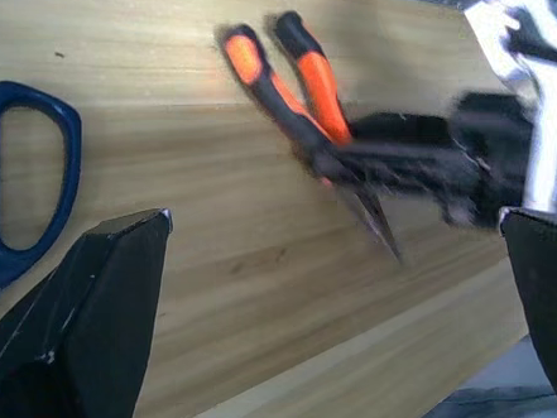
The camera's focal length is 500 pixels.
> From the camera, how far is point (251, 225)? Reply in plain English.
About 25.0 cm from the camera.
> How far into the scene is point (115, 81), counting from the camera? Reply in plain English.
Close to 22.9 cm.
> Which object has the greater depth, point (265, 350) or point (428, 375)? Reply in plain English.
It's point (428, 375).
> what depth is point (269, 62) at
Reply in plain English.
About 29.3 cm.
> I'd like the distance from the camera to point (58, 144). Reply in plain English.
20.8 cm.
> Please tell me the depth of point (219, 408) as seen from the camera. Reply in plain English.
21.6 cm, roughly.
